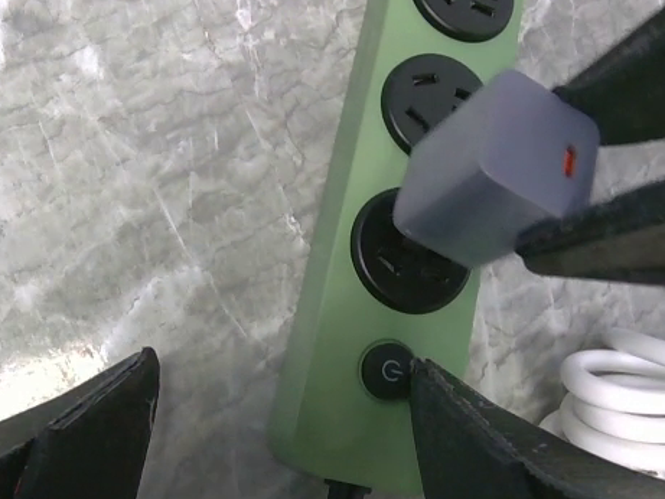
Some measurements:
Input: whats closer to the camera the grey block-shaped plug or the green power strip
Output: grey block-shaped plug
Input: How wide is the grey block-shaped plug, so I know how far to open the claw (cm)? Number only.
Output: 4.3
